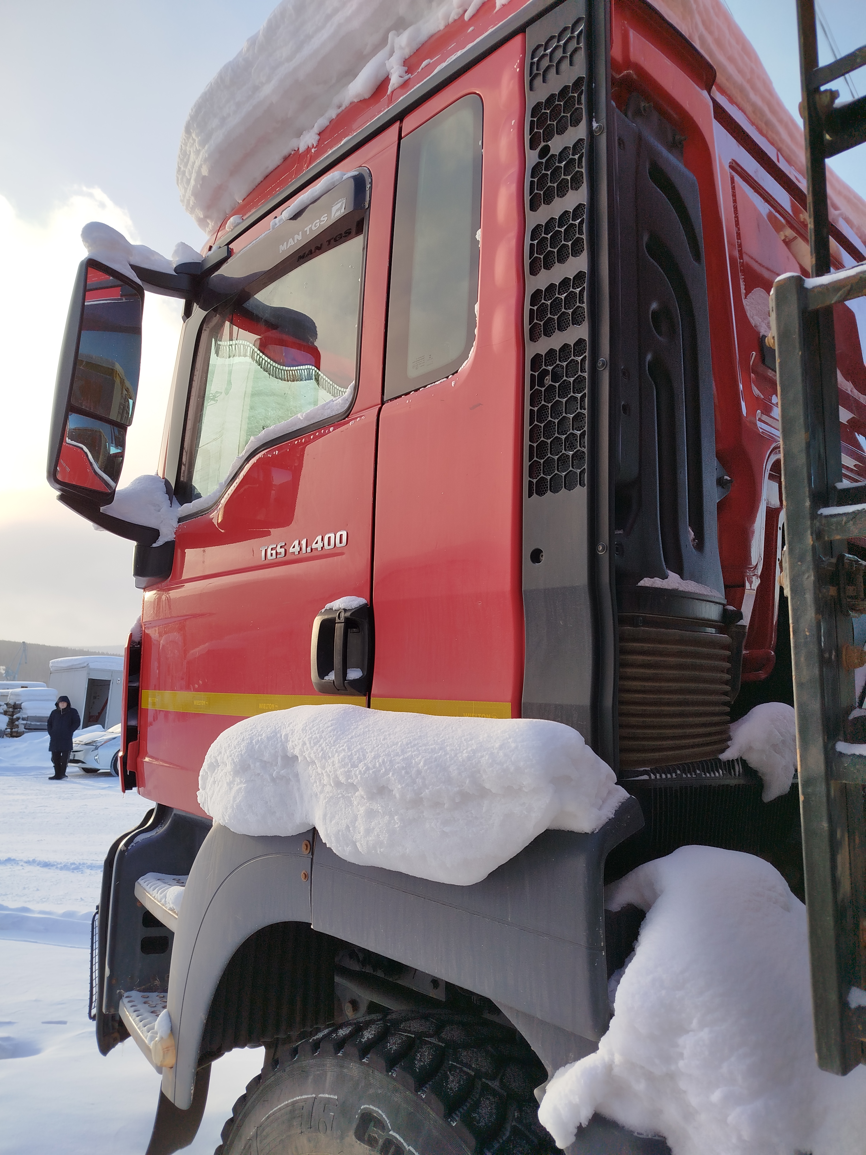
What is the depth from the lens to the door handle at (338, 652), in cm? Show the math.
Opposite edges: (344, 597), (340, 694)
Actual span across the view ~ 20.6 cm
Apparent span = sqrt((344 - 340)**2 + (694 - 597)**2) = 97 px
Focal length ~ 800 px
Depth = focal length * actual span / apparent span = 800 * 20.6 / 97 = 169.9 cm
